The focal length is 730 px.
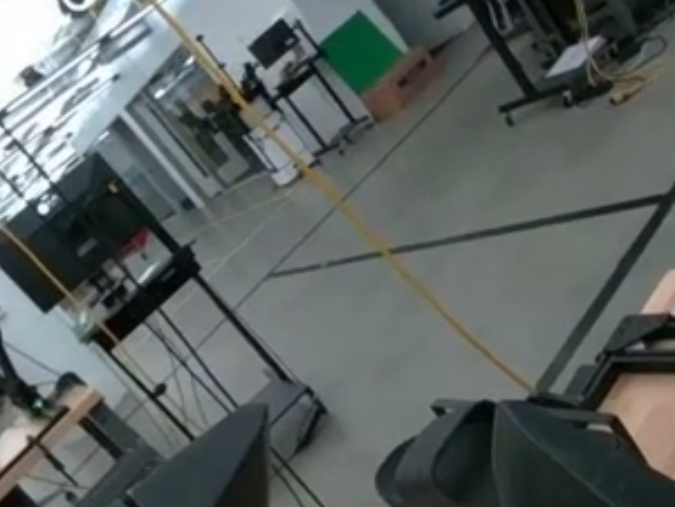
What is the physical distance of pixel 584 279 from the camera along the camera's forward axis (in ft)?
9.154

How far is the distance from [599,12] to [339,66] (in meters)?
2.331

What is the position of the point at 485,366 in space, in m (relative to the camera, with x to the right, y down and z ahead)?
(0.545, 0.422, 2.696)

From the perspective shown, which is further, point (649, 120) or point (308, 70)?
point (308, 70)

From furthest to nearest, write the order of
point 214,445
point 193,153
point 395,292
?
1. point 193,153
2. point 395,292
3. point 214,445

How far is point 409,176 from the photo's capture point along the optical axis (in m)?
5.357

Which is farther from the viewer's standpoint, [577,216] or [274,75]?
[274,75]

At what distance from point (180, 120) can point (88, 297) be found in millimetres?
2833

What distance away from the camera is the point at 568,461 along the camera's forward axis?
8.2 cm

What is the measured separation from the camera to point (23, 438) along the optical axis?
2.604 metres

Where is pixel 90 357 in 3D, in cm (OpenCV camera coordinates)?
(-106.9, 45.1, 307.8)

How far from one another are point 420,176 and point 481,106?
788mm

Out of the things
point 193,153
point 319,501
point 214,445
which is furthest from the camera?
point 193,153

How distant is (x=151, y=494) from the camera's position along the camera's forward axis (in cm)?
7.2

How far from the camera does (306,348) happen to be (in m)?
3.912

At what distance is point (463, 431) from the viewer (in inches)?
22.77

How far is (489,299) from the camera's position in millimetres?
3118

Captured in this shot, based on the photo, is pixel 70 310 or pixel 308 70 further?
pixel 308 70

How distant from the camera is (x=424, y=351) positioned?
309.4cm

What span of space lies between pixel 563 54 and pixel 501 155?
31.13 inches

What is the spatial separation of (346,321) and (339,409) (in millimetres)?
818

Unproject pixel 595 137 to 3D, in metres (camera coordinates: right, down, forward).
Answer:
(1.305, -0.582, 3.781)

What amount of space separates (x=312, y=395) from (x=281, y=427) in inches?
7.77
